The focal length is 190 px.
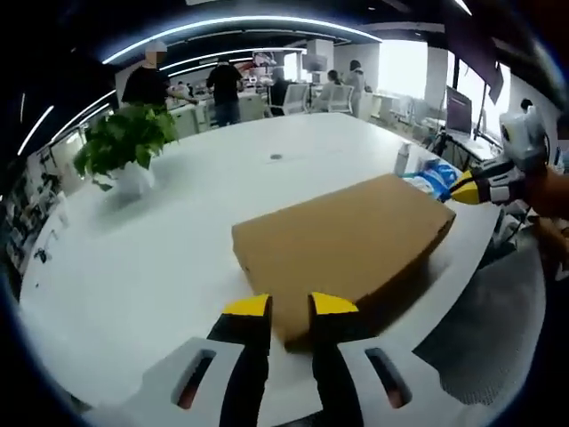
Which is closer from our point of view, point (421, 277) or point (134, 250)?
point (421, 277)

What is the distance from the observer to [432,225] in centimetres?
20.8

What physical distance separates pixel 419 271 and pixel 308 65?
391.8cm

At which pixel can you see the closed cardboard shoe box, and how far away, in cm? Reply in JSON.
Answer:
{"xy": [347, 237], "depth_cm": 20.6}

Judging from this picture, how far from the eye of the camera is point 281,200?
414mm

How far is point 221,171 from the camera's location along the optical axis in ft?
1.756

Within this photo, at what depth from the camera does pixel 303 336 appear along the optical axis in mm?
128

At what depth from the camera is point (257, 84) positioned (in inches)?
116.03

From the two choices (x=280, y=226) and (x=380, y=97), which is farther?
(x=380, y=97)

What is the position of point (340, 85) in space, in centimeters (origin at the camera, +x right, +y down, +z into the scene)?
(82.3, -209.8, 253.7)

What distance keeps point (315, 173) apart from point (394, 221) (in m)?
0.309

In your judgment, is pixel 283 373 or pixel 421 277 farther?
pixel 421 277

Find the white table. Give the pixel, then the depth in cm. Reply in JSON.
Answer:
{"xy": [160, 257], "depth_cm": 29.1}

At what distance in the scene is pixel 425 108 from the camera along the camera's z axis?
2.961 metres

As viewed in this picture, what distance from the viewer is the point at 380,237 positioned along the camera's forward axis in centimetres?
20.2

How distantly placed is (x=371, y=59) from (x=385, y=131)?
4771 millimetres

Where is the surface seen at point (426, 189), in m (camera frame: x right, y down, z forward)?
(0.339, -0.058, 0.381)

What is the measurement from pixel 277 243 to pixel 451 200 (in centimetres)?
52.2

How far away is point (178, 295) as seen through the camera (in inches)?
9.33
